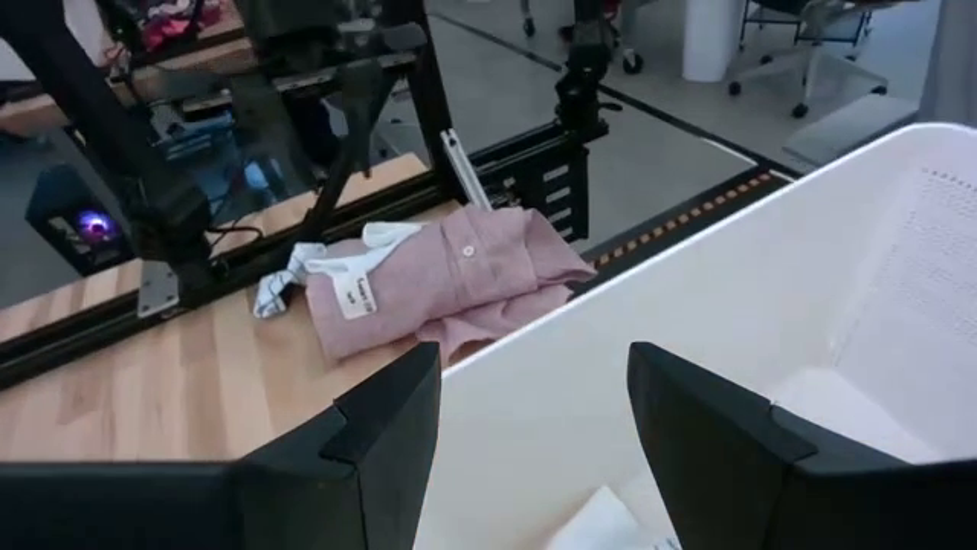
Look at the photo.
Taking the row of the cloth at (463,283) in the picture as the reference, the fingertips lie below it.
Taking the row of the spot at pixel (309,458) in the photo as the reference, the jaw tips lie above it.
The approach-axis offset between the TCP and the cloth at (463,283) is 39.1 centimeters.
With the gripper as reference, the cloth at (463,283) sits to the left.
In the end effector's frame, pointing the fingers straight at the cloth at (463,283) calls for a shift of 4.3 centimeters left and 12.5 centimeters down.
